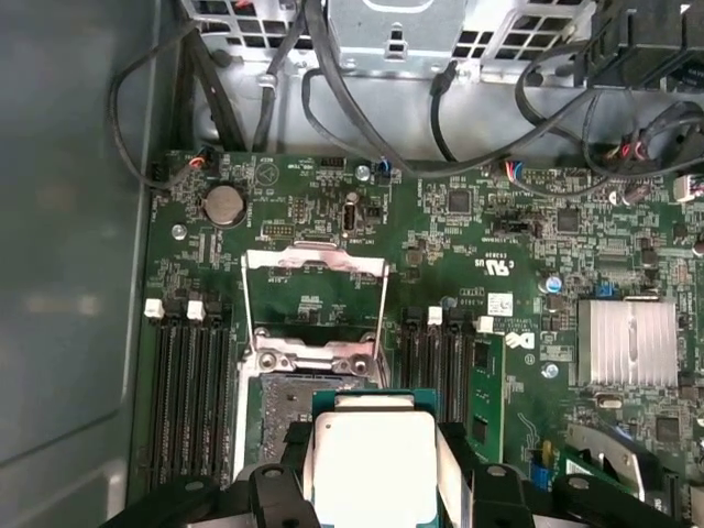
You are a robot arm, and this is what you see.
Grasp planning: width of the finned heatsink?
=> 1.8 in.
Any motherboard in view?
=> Yes.
